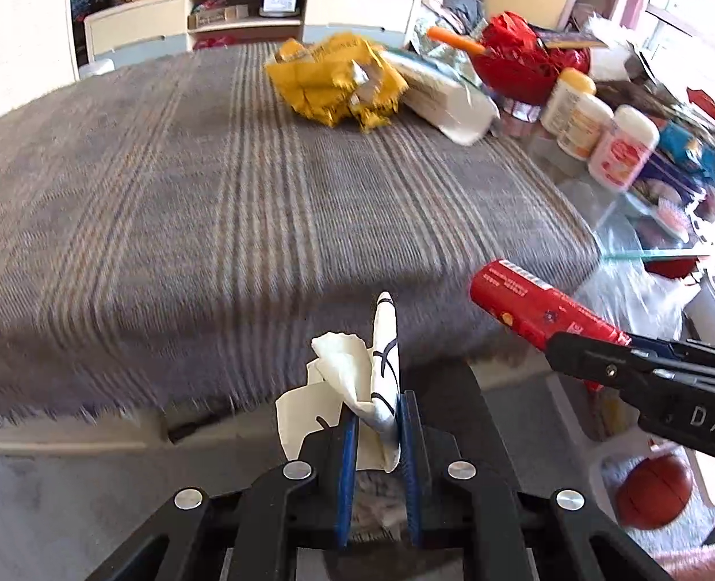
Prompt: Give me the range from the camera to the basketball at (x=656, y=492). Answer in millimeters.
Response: 370 millimetres

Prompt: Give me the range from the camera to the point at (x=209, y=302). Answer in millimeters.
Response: 179 millimetres

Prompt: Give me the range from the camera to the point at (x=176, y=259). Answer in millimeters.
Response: 187 millimetres

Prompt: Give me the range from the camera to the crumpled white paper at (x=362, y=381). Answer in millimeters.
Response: 113 millimetres

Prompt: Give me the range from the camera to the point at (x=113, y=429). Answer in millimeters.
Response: 384 millimetres

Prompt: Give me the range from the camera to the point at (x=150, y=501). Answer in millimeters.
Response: 390 millimetres

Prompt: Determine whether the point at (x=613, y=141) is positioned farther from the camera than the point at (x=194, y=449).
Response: nope

